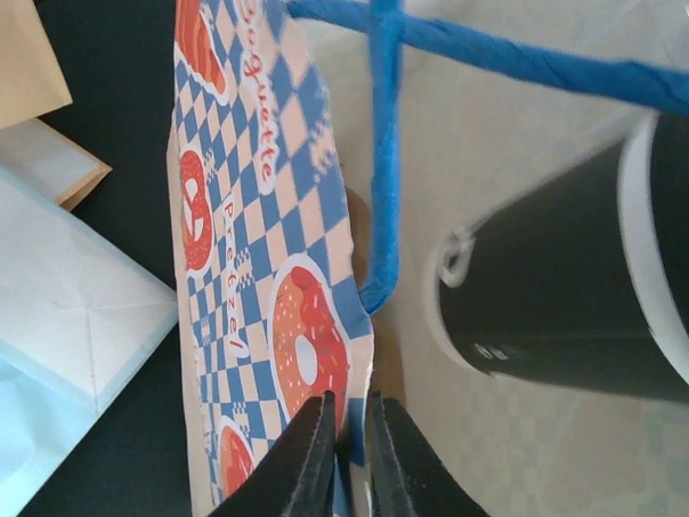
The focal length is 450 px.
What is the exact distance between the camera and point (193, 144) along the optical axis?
19.6 cm

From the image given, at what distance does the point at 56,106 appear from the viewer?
0.36 meters

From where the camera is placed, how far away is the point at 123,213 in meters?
0.39

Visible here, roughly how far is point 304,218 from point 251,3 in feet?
0.22

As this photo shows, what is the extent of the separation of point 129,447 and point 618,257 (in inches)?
14.33

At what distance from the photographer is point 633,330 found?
3.88 inches

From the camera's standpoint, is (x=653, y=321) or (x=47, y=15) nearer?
(x=653, y=321)

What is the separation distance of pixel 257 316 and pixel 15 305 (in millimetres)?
247

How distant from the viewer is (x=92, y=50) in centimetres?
42.3

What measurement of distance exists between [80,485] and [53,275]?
6.24 inches

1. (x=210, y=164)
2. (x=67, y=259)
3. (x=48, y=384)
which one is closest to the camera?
(x=210, y=164)

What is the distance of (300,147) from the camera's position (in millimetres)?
116

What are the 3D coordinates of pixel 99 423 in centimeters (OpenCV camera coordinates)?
(-18.9, 12.8, 34.4)

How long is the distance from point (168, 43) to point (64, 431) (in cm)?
35.1

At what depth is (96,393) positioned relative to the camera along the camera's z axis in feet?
0.99

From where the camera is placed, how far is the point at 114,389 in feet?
1.01

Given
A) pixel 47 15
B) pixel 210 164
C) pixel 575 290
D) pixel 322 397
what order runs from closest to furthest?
pixel 322 397, pixel 575 290, pixel 210 164, pixel 47 15

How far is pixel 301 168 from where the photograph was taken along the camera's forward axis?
0.381 feet

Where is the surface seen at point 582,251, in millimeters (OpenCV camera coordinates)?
(58, -2, 107)

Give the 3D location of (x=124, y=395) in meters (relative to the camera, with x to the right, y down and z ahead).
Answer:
(-0.173, 0.108, 0.351)

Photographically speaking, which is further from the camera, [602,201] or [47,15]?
[47,15]

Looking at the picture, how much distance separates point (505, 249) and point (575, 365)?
39 millimetres

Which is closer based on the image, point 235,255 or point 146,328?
point 235,255
